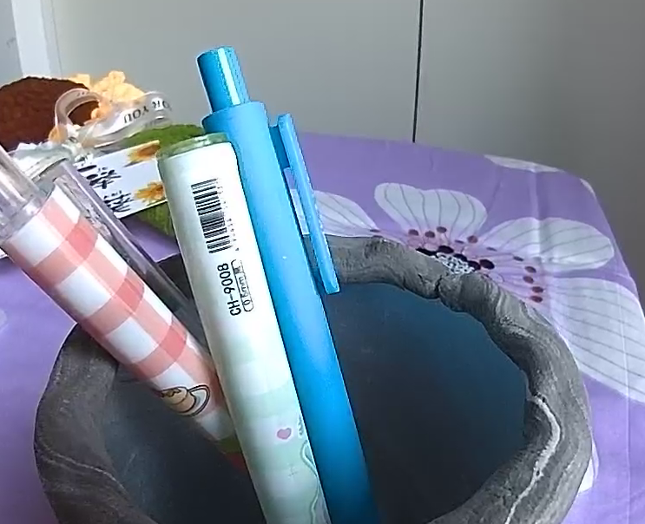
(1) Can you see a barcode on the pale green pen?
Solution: Yes, near its top
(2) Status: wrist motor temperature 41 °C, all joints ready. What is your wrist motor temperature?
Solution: My wrist motor temperature is 41 °C.
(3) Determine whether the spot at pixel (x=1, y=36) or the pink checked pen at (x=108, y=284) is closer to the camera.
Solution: pink checked pen at (x=108, y=284)
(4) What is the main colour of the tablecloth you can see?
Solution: Purple
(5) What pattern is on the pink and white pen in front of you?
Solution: A checked pattern
